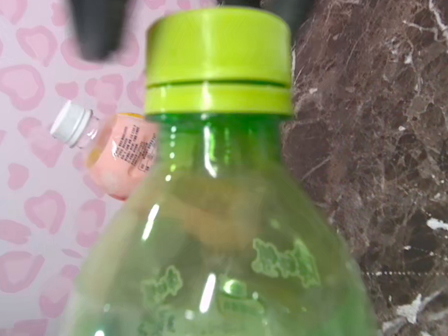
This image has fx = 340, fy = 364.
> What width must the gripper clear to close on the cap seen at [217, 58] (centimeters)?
My estimate is 1.7 centimeters.
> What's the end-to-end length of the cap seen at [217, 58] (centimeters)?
I make the cap seen at [217, 58] about 2.7 centimeters.
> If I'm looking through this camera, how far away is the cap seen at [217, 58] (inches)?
2.2 inches or so.
